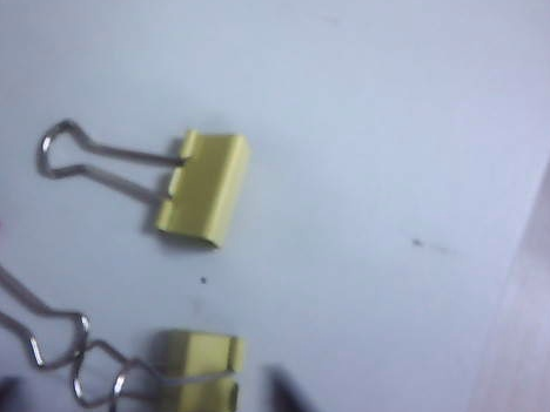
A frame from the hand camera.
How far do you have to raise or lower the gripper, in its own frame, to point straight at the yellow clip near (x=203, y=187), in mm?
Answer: Up: 17 millimetres
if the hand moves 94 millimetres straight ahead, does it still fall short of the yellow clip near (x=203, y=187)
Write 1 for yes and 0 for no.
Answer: 0
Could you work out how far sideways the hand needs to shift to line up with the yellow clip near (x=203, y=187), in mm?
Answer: Right: 10 millimetres
